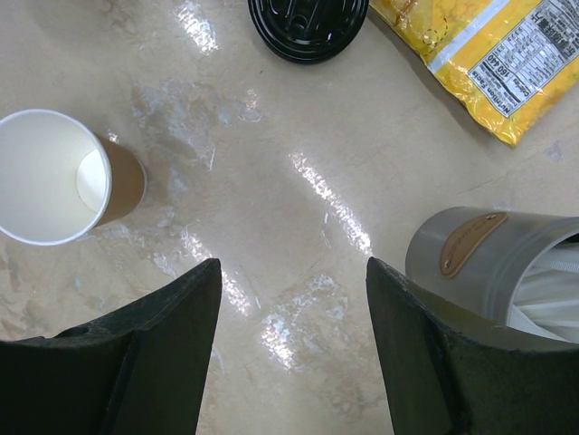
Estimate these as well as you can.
[request] A gripper sweeps horizontally across the image from the left edge to the right edge. Which does it pass first, the kraft cup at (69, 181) or the black lid?
[reply] The kraft cup
[request] If the yellow snack packet at (503, 54) is going to bump into the black lid by moving sideways, it has to move which way in the picture, left or right?
[reply] Left
[request] Coming at the kraft cup from the side nearest the gripper: is that from the left or right in the image?
[reply] Right
[request] Which of the kraft cup or the black lid would a wiper moving downward from the image's top border reach sooner?
[reply] The black lid
